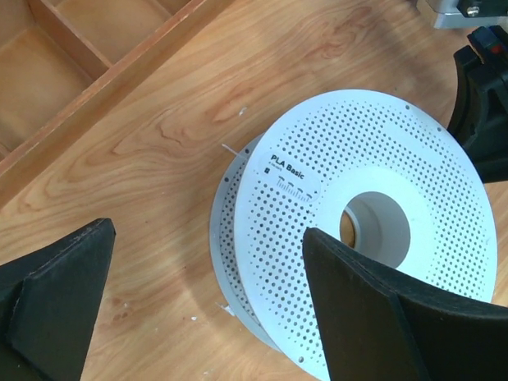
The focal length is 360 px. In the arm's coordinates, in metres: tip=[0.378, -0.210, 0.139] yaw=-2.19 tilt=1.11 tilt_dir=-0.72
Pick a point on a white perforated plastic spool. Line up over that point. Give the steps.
White perforated plastic spool: pixel (355, 150)
Spot straight below the gripper: (174, 247)
Gap right in the image ~ 0.112 m
Gap up in the image ~ 0.065 m
Image right, in the arm's axes = (cos(yaw), sin(yaw)) = (cos(-2.19), sin(-2.19)) = (-0.580, -0.814)
Image up, in the arm's axes = (-sin(yaw), cos(yaw)) = (0.814, -0.580)
Move = gap right * image right + gap up * image up = 0.112 * (-0.580, -0.814) + 0.065 * (0.814, -0.580) = (-0.012, -0.129) m
New position = tip + move = (0.378, -0.210) + (-0.012, -0.129) = (0.366, -0.339) m
Distance to move = sqrt((-0.012)**2 + (-0.129)**2) = 0.130 m
Lined up already (within 0.02 m)? 0.130 >= 0.02, so no
